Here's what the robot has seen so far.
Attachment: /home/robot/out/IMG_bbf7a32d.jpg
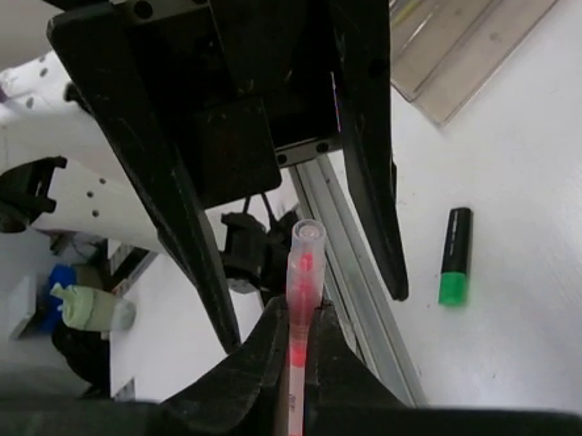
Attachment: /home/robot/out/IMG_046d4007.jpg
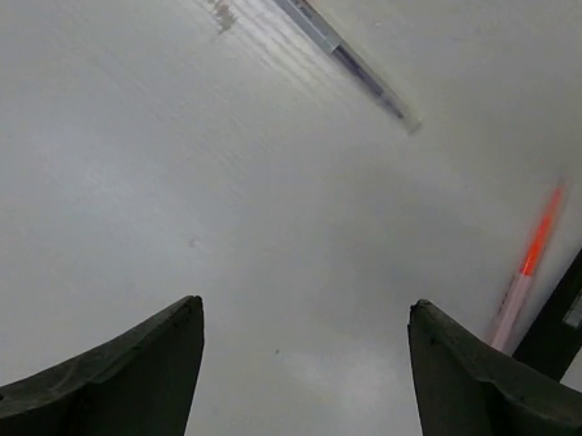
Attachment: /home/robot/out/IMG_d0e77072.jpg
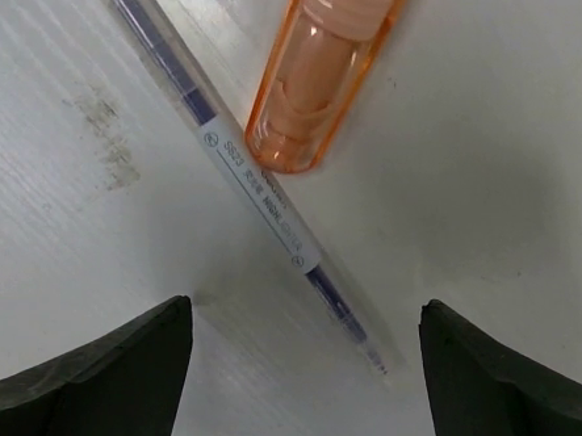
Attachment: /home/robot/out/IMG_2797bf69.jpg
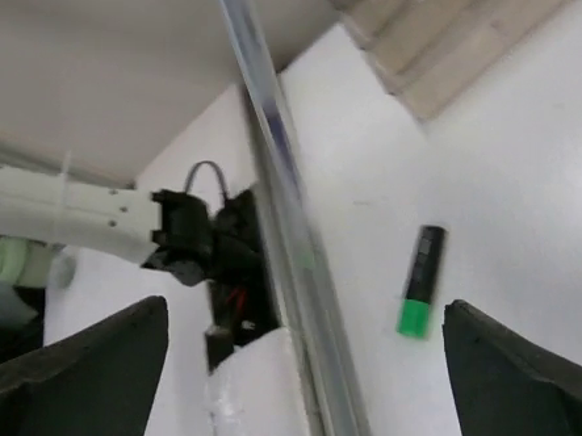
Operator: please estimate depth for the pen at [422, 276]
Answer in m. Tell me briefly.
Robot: Depth: 0.461 metres.
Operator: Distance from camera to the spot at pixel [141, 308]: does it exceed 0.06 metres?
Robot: Yes.
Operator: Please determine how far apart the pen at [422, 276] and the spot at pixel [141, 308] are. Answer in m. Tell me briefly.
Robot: About 0.364 metres.
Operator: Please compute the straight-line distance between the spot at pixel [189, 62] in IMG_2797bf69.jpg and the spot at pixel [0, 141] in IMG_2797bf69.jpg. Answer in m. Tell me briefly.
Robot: About 0.320 metres apart.
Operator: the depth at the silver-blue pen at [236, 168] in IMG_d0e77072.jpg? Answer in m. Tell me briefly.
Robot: About 0.141 metres from the camera.
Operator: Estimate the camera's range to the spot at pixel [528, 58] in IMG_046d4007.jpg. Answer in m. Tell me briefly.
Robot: Somewhere near 0.237 metres.
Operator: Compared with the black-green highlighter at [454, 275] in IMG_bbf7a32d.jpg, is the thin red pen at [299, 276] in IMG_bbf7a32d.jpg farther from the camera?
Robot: No.
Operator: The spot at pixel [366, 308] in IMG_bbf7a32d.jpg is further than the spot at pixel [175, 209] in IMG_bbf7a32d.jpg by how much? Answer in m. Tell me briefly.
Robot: Around 0.426 metres, I think.
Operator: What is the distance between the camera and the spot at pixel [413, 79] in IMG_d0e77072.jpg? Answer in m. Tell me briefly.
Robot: Around 0.133 metres.
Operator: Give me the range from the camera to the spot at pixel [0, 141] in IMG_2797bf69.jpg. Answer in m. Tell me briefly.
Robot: It's about 0.810 metres away.
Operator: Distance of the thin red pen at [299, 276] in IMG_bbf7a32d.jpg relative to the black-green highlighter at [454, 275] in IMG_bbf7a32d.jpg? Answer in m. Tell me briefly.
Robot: Around 0.413 metres.
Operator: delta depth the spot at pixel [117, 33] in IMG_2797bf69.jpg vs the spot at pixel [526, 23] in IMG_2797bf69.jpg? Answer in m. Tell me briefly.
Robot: 0.214 metres, approximately.
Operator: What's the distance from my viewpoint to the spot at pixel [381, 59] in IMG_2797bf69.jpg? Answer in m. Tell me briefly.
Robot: About 0.602 metres.
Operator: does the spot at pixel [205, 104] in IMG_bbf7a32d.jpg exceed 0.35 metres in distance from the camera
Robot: No.
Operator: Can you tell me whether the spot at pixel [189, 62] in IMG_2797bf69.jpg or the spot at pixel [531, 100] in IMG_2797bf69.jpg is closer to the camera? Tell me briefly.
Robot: The spot at pixel [531, 100] in IMG_2797bf69.jpg.
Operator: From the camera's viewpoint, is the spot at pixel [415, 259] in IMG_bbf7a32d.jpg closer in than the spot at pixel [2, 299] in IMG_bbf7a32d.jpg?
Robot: Yes.
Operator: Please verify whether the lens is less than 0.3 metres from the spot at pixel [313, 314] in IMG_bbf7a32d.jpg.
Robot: Yes.
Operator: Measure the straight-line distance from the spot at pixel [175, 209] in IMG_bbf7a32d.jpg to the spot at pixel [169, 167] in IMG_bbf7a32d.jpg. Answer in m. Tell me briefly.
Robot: ~0.014 metres
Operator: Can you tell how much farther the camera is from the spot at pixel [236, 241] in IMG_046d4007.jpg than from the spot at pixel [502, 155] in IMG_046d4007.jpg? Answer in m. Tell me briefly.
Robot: The spot at pixel [236, 241] in IMG_046d4007.jpg is 0.040 metres farther back.
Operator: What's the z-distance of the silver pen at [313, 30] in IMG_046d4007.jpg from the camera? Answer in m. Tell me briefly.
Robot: It's 0.254 metres away.
